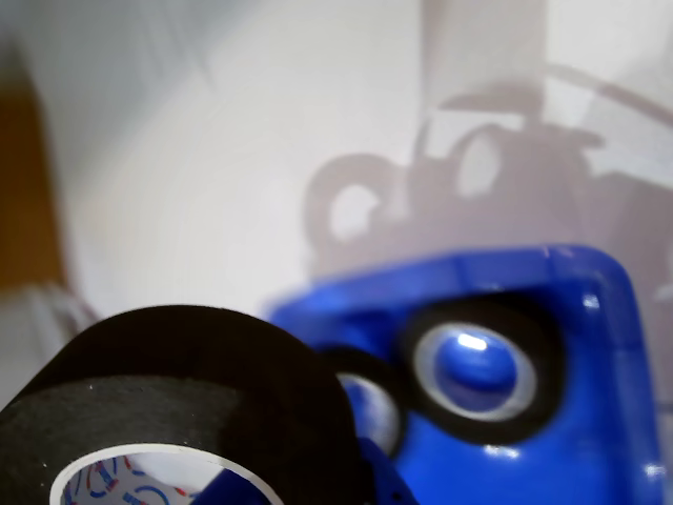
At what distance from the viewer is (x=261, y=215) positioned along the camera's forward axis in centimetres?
23.6

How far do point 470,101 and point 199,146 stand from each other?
0.597ft

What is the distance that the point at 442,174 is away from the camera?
168 mm

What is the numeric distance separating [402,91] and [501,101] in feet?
0.144

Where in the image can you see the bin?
(599,421)

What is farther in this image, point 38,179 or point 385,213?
point 38,179

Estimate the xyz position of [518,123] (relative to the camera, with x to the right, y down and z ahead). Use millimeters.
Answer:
(73, -53, 146)

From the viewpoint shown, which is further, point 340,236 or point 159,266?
point 159,266

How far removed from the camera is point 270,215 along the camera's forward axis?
231mm

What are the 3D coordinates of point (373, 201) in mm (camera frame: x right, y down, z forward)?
(20, -29, 190)

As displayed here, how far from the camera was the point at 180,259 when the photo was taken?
29.4 centimetres

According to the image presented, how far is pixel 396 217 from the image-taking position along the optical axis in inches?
7.25

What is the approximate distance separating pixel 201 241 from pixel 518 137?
0.219 metres

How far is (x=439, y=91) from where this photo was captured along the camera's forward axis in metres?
0.160

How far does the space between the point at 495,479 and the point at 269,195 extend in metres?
0.201

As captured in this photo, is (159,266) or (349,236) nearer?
(349,236)

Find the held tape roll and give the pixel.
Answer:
[178,400]

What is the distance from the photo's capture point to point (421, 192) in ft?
0.574

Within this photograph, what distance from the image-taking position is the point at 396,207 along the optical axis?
7.22 inches
